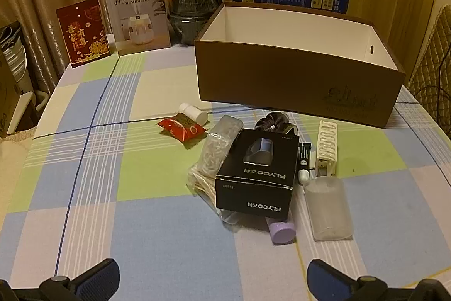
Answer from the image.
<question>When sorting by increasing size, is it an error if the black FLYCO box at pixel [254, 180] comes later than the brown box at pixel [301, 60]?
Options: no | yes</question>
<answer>yes</answer>
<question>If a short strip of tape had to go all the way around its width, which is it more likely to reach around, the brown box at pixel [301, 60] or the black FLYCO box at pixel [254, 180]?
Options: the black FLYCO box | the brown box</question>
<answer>the black FLYCO box</answer>
